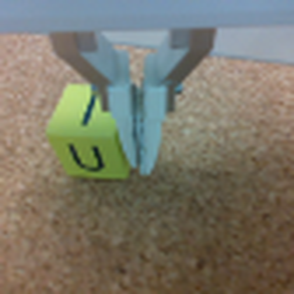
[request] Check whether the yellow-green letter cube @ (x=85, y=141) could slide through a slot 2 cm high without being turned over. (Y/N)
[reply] N
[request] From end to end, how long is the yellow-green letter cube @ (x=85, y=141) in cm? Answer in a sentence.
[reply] I make the yellow-green letter cube @ (x=85, y=141) about 4.8 cm.
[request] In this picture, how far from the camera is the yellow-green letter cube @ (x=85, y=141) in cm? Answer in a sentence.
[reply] The depth is 17.1 cm.
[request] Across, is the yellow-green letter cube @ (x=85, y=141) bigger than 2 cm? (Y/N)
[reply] Y
